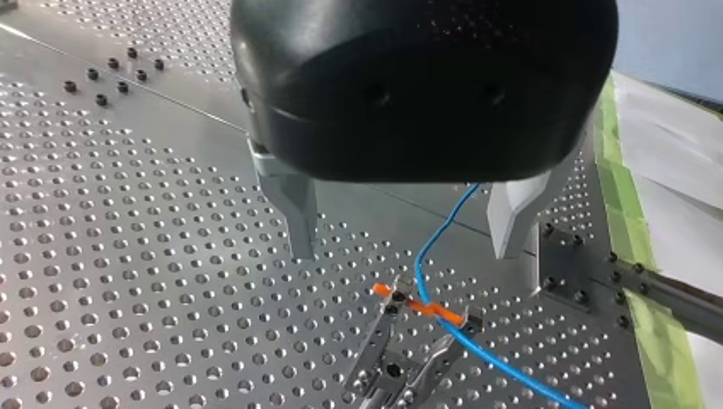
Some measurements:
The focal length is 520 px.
The perforated table located at (128, 212) — depth? Use a full sentence.
=> The picture puts the perforated table located at (128, 212) at a depth of 0.378 metres.
Depth ordering question: pixel (365, 389) in front of pixel (244, 288) relative to the camera? True or false?
=> True.
Pixel (57, 360) vs pixel (628, 212), which is nearer the lens? Use a full sentence.
=> Between pixel (628, 212) and pixel (57, 360), the nearer to the camera turns out to be pixel (57, 360).
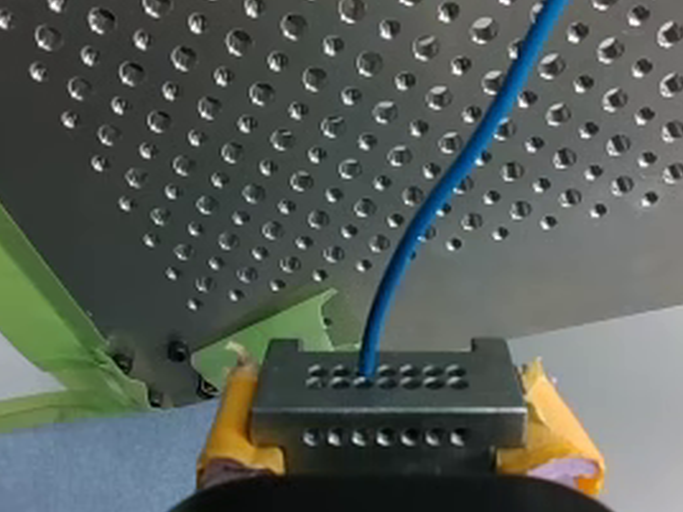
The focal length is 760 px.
Pixel (381, 177) — depth? Use a full sentence.
=> The picture puts pixel (381, 177) at a depth of 0.313 metres.
Depth ordering question: pixel (551, 149) in front of pixel (82, 329) relative to the camera? True or false?
=> True.
Pixel (347, 149) vs pixel (16, 472), which is nearer the lens? Use a full sentence.
=> Between pixel (16, 472) and pixel (347, 149), the nearer to the camera turns out to be pixel (347, 149).
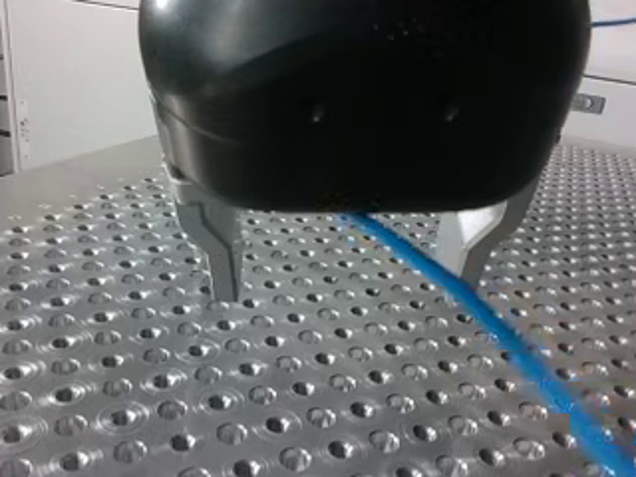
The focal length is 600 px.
Pixel (358, 299) — depth? Use a full sentence.
=> The picture puts pixel (358, 299) at a depth of 0.257 metres.
Depth ordering question: pixel (44, 360) in front of pixel (418, 358) relative to the camera? True or false?
=> True.
Pixel (82, 283) vs pixel (140, 94), which is nearer the lens? Use a full sentence.
=> Between pixel (140, 94) and pixel (82, 283), the nearer to the camera turns out to be pixel (82, 283).
